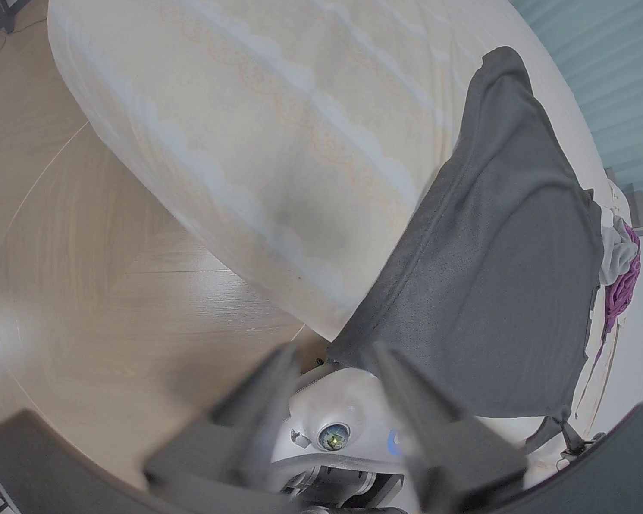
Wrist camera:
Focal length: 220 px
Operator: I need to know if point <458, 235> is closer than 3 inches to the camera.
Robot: Nope.
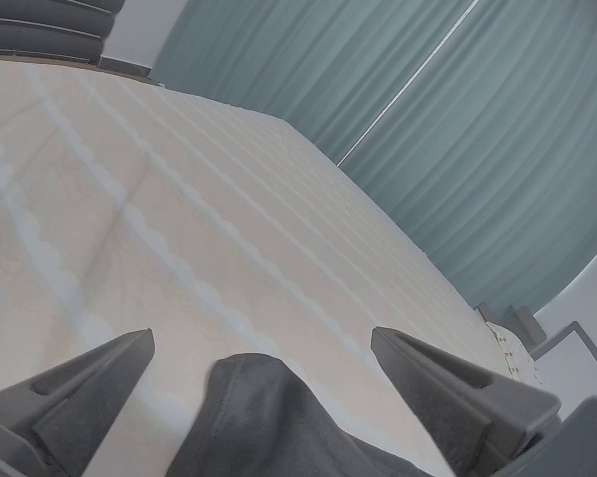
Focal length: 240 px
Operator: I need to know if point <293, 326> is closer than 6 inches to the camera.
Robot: Nope.
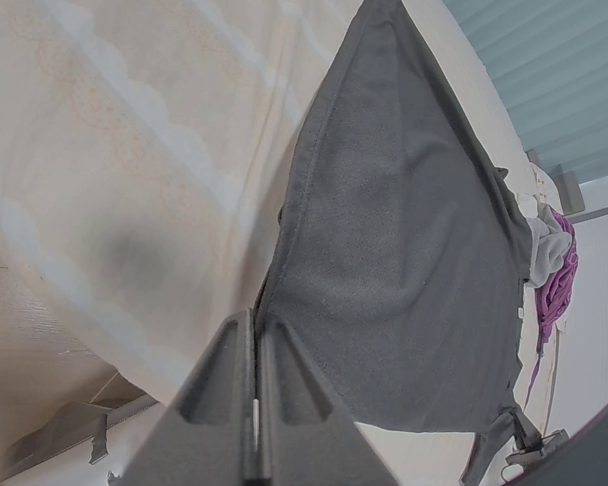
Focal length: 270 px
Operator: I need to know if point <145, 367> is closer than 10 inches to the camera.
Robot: Yep.
